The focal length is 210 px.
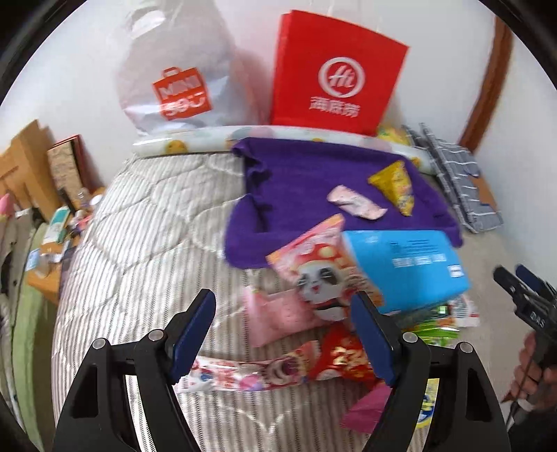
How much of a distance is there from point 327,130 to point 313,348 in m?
0.357

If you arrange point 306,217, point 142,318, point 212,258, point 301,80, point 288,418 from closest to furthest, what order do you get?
point 288,418
point 142,318
point 212,258
point 306,217
point 301,80

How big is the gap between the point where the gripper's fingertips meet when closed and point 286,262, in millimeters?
47

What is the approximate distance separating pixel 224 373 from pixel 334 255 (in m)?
0.123

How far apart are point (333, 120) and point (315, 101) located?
56mm

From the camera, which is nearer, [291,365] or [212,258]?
[291,365]

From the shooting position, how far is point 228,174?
313 mm

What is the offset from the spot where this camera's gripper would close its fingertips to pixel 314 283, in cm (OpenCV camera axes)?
(2.3, -0.2, 1.9)

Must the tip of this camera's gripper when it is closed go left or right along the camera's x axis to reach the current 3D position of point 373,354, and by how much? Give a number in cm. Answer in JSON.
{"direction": "right", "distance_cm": 3.8}

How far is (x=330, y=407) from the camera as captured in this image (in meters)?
0.140

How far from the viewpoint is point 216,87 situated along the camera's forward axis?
0.267 meters

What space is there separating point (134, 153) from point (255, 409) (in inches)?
16.45

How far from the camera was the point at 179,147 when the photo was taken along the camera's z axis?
30.8 centimetres

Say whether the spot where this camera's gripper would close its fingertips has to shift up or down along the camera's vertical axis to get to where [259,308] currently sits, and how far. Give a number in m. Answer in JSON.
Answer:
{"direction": "down", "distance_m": 0.028}

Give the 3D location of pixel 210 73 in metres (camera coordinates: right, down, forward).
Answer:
(-0.112, -0.251, 0.245)

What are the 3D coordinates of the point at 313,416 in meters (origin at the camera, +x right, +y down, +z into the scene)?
(0.026, 0.152, 0.134)

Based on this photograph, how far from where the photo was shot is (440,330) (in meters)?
0.143

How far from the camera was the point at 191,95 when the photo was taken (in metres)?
0.271

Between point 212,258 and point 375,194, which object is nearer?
point 212,258

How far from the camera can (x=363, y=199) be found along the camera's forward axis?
284 mm

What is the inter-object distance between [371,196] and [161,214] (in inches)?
12.29

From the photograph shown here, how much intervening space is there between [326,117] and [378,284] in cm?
34.7

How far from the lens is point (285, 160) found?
1.119 feet

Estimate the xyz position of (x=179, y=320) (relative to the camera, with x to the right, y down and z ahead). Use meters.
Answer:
(-0.044, 0.036, 0.079)

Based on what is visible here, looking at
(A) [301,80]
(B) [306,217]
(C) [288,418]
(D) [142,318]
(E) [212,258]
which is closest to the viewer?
(C) [288,418]

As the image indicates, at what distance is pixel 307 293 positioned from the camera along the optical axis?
0.153 meters

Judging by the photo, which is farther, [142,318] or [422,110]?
[422,110]
